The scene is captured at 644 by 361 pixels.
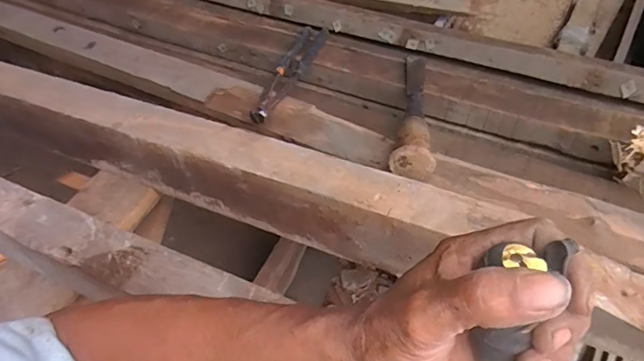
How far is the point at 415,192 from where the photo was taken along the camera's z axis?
1.563 feet

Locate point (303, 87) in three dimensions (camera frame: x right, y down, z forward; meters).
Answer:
(-0.028, -0.143, 0.704)

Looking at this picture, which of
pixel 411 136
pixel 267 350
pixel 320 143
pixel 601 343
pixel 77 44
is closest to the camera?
pixel 267 350

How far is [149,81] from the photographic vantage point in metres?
0.711

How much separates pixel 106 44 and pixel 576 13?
0.783m

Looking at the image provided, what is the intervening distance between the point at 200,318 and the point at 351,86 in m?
0.471

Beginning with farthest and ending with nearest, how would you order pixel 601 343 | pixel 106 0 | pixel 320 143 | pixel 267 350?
pixel 106 0, pixel 320 143, pixel 601 343, pixel 267 350

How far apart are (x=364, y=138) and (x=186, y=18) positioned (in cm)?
43.9

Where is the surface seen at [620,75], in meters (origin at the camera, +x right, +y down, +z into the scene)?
(0.368, -0.130, 0.565)

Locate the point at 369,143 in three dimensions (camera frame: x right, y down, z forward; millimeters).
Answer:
(62, -49, 600)

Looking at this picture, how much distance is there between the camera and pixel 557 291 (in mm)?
192

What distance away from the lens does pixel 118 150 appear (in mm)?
611

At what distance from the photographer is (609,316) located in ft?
1.393

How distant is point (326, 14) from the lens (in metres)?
0.732

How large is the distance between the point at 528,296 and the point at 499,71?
0.524m

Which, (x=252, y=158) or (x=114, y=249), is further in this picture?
(x=252, y=158)

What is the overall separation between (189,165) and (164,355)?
29.9 centimetres

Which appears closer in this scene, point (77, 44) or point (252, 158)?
point (252, 158)

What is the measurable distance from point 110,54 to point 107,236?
15.43 inches

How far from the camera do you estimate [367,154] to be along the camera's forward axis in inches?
23.51

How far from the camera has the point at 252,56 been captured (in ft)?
2.448

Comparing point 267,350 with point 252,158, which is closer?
point 267,350

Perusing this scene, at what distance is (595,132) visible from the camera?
0.559 m
